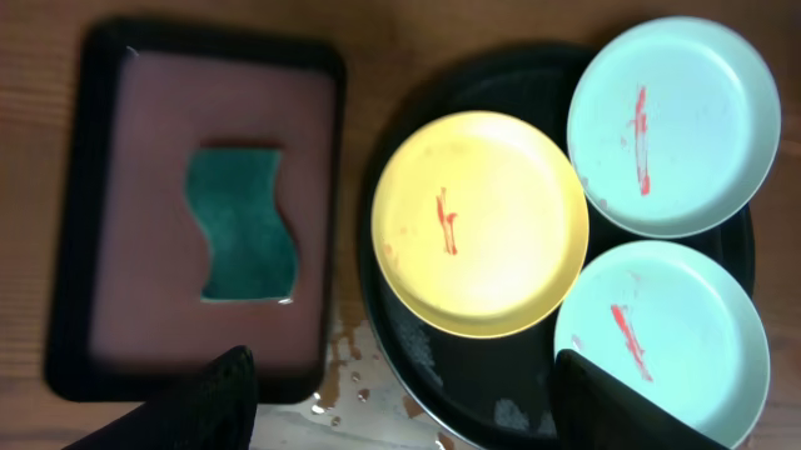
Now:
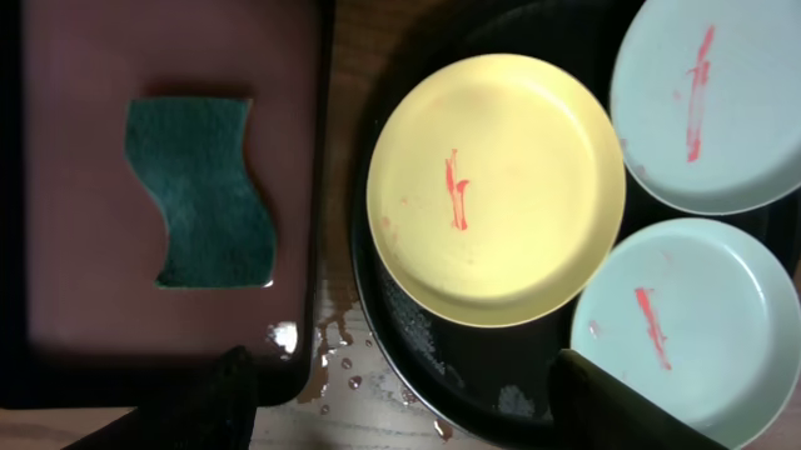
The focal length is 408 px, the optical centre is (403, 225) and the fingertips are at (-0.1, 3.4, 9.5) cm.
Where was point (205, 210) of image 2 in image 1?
[242, 235]
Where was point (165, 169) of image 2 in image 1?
[214, 202]
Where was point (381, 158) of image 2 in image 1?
[382, 195]
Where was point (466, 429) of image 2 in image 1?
[465, 438]
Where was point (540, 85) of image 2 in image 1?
[509, 136]
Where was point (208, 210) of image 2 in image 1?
[244, 235]
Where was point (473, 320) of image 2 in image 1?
[467, 332]
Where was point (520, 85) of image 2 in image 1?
[493, 137]
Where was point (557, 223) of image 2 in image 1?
[535, 248]
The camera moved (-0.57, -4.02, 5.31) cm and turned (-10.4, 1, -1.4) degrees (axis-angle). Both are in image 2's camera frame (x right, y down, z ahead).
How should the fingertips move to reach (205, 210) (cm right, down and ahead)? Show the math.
In image 1: (242, 235)
Lens distortion: small
Without the rotation = (242, 235) rotated by (10.4, -1, 1.4) degrees = (232, 156)
Shift in y = 156 - 210 = -54 px
Pixels from centre = 156 - 225 = -69 px
Depth = (focal length × move down - pixels from centre × move ahead) / shift = (408 × (-4.02) - (-69) × 5.31) / (-54) = (-1640.16 - (-366.39)) / (-54) = -1273.77 / (-54) = 23.6 cm
Right of the camera = (x - centre x) × depth / focal length = (205 - 403) × 23.6 / 408 = -11.5 cm
Down from the camera = (y - centre y) × depth / focal length = (210 - 225) × 23.6 / 408 = -0.9 cm
From the fingertips = (right, down, depth) - fingertips = (-11.5, -0.9, 23.6) - (-0.1, 3.4, 9.5) = (-11.4, -4.3, 14.1) cm
Would the fingertips close on that exact spot? no
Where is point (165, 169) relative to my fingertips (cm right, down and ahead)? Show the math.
In image 1: (214, 202)
Lens distortion: small
Without the rotation = (214, 202) rotated by (10.4, -1, 1.4) degrees = (201, 121)
Shift in y = 121 - 169 = -48 px
Pixels from centre = 121 - 225 = -104 px
Depth = (focal length × move down - pixels from centre × move ahead) / shift = (408 × (-4.02) - (-104) × 5.31) / (-48) = (-1640.16 - (-552.24)) / (-48) = -1087.92 / (-48) = 22.7 cm
Right of the camera = (x - centre x) × depth / focal length = (165 - 403) × 22.7 / 408 = -13.2 cm
Down from the camera = (y - centre y) × depth / focal length = (169 - 225) × 22.7 / 408 = -3.1 cm
From the fingertips = (right, down, depth) - fingertips = (-13.2, -3.1, 22.7) - (-0.1, 3.4, 9.5) = (-13.1, -6.5, 13.2) cm
Would the fingertips close on that exact spot? no
